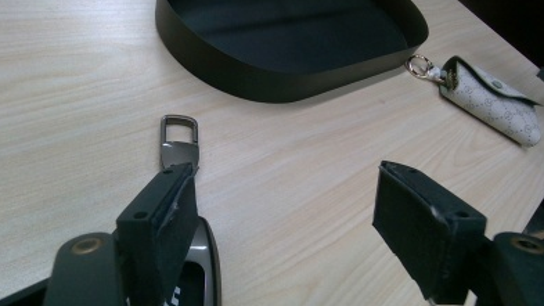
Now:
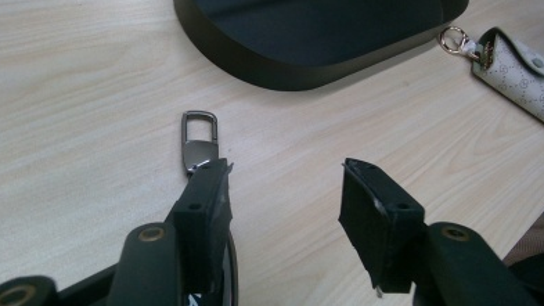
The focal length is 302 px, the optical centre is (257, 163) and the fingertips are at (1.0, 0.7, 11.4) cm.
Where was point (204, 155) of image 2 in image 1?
[183, 156]
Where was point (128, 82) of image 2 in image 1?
[105, 88]
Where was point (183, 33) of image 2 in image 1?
[164, 48]
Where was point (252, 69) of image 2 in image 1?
[233, 79]
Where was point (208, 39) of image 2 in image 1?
[189, 50]
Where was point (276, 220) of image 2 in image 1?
[261, 225]
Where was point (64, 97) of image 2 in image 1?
[35, 99]
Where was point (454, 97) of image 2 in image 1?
[428, 115]
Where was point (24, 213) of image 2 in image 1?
out of view
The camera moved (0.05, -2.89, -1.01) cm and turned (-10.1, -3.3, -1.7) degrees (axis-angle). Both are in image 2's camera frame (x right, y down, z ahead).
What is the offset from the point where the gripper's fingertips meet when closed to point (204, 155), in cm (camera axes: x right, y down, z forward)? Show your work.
In image 1: (183, 156)
Lens distortion: small
Without the rotation = (183, 156) rotated by (10.1, 3.3, 1.7) degrees = (201, 100)
Parallax in y = 100 - 155 = -55 px
Pixels from centre = 100 - 163 = -63 px
Depth = (focal length * move down - pixels from centre * move ahead) / parallax = (302 * (-2.89) - (-63) * (-1.01)) / (-55) = (-872.78 - 63.63) / (-55) = -936.41 / (-55) = 17.0 cm
Right of the camera = (x - centre x) * depth / focal length = (204 - 257) * 17.0 / 302 = -3.0 cm
Down from the camera = (y - centre y) * depth / focal length = (155 - 163) * 17.0 / 302 = -0.5 cm
Offset = (right, down, depth) - fingertips = (-3.0, -0.5, 17.0) - (1.0, 0.7, 11.4) = (-4.0, -1.2, 5.6) cm
If I closed now, would that point be between the fingertips? no
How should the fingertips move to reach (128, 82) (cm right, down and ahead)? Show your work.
In image 1: (105, 88)
Lens distortion: small
Without the rotation = (105, 88) rotated by (10.1, 3.3, 1.7) degrees = (121, 27)
Parallax in y = 27 - 82 = -55 px
Pixels from centre = 27 - 163 = -136 px
Depth = (focal length * move down - pixels from centre * move ahead) / parallax = (302 * (-2.89) - (-136) * (-1.01)) / (-55) = (-872.78 - 137.36) / (-55) = -1010.14 / (-55) = 18.4 cm
Right of the camera ≈ -8.0 cm
Down from the camera ≈ -5.0 cm
Offset = (right, down, depth) - fingertips = (-8.0, -5.0, 18.4) - (1.0, 0.7, 11.4) = (-9.0, -5.7, 7.0) cm
If I closed now, would that point be between the fingertips? no
